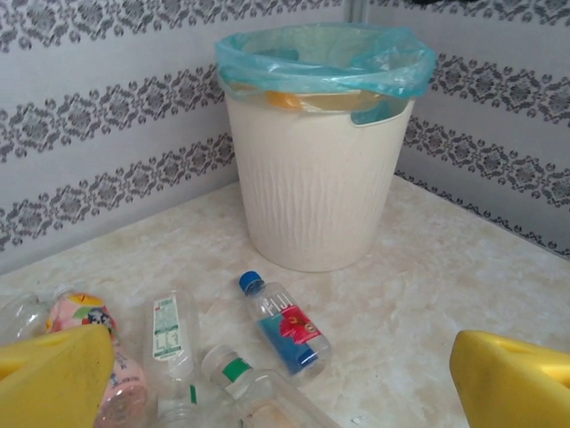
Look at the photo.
claw alignment to the bottle seen at (301, 347) ... Right 2.2 cm, down 22.2 cm
fingertip plane to the bottle seen at (301, 347) ... 21.1 cm
